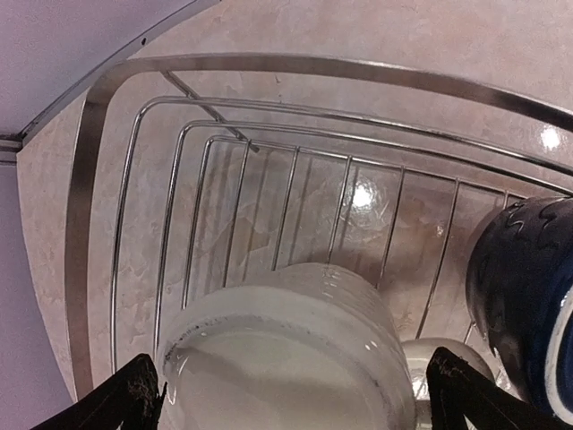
depth from camera for the navy mug
Answer in centimeters. ~8.8cm
Side offset from my fingertips to the navy mug? Answer in centimeters. right: 7.9cm
